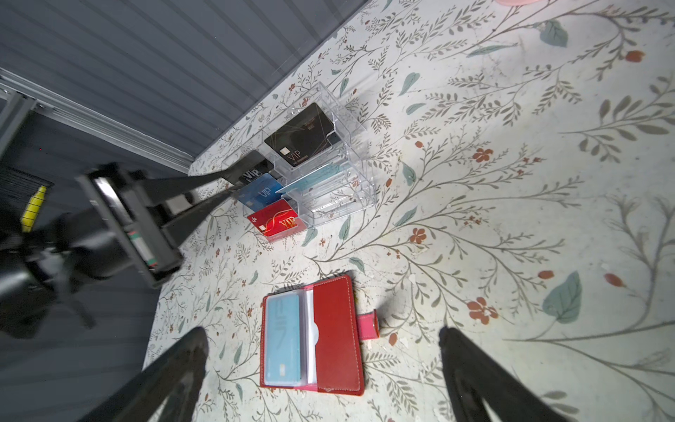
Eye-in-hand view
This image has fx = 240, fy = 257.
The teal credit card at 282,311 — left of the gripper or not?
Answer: yes
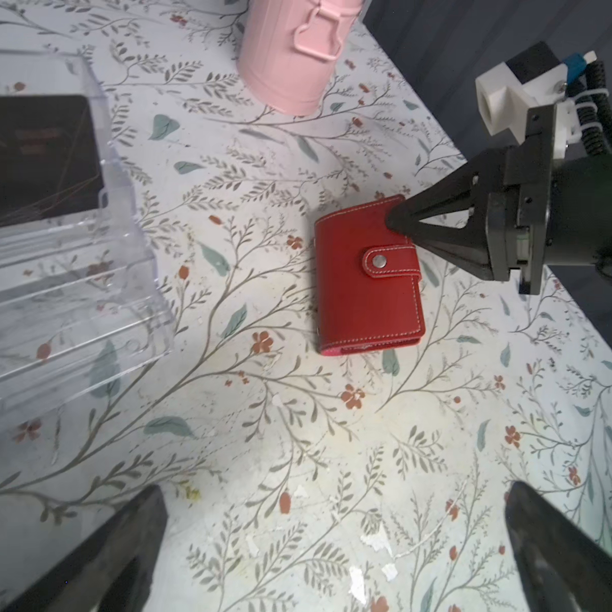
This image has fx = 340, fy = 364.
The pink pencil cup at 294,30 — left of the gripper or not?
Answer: yes
